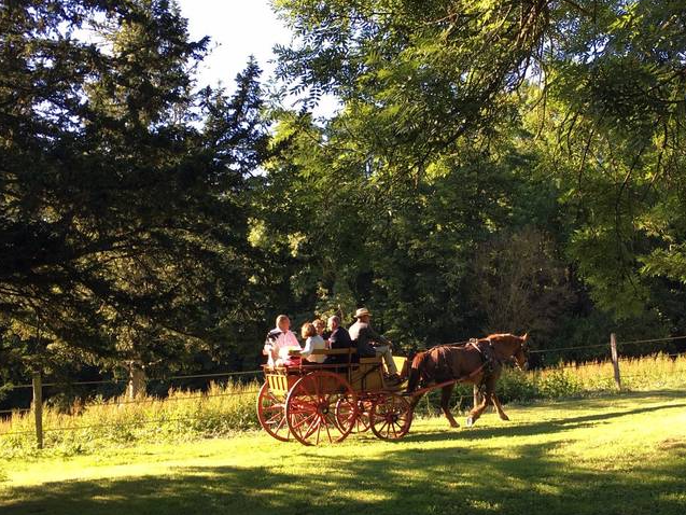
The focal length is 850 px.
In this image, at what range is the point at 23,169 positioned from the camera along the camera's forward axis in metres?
8.58

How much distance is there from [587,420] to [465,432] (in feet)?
7.14

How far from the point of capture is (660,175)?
31.3 ft

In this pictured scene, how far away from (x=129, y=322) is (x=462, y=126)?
4.87m

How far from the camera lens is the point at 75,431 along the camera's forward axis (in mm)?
17928

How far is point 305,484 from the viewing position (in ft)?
32.4

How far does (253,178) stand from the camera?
10326 millimetres

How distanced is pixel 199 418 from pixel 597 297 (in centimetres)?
1112

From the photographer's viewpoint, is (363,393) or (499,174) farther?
(499,174)

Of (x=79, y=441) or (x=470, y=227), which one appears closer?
(x=79, y=441)

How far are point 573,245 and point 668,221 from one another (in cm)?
134

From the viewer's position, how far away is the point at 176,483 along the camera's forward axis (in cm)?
1062

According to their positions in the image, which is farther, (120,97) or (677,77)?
(120,97)

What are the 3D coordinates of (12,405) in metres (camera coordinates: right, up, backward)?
(-14.57, -6.54, -38.92)

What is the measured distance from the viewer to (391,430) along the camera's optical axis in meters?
14.6

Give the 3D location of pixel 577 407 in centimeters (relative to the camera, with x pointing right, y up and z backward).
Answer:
(513, -329, -1827)

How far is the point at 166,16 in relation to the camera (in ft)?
33.1

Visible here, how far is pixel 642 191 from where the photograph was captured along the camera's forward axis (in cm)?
1003

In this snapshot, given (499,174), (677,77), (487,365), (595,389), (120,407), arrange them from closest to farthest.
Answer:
(677,77)
(487,365)
(120,407)
(595,389)
(499,174)

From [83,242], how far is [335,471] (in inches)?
162

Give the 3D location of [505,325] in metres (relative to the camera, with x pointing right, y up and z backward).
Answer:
(7.67, -3.23, -39.59)

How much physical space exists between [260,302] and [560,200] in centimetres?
399

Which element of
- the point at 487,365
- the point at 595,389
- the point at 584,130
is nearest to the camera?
the point at 584,130
